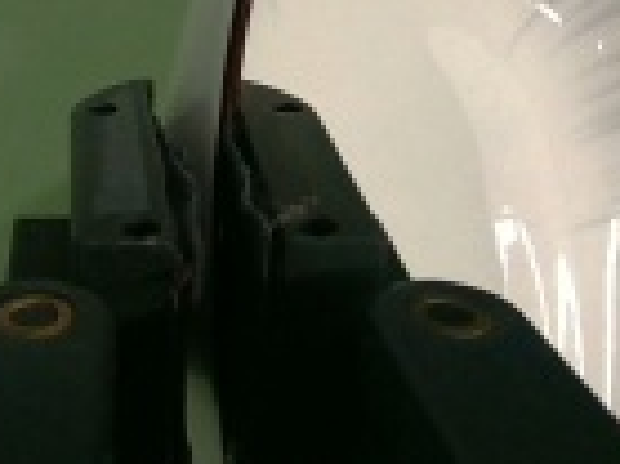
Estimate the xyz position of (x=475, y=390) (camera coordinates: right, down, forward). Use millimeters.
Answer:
(10, 10, 69)

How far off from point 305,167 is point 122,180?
0.68 inches

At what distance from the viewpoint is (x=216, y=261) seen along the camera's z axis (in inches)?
3.56

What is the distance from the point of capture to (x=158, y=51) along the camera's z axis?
0.203 meters

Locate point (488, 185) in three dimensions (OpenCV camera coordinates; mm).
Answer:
(37, -11, 223)

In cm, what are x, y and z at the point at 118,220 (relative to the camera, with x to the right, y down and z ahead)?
(-1.7, -0.1, 8.3)

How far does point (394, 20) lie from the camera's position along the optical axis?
0.641 feet

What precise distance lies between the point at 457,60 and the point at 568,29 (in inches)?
1.04

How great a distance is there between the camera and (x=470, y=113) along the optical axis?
218mm

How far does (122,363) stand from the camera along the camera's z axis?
0.079 m

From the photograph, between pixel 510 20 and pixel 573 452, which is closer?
pixel 573 452

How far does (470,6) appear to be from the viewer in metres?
0.209

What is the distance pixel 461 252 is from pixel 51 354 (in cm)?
15.7

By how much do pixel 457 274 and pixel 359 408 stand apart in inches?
5.41

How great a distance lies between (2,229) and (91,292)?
97mm

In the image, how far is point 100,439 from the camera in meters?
0.061

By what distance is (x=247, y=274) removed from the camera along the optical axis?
3.30 inches

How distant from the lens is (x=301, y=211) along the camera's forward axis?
8.5 cm
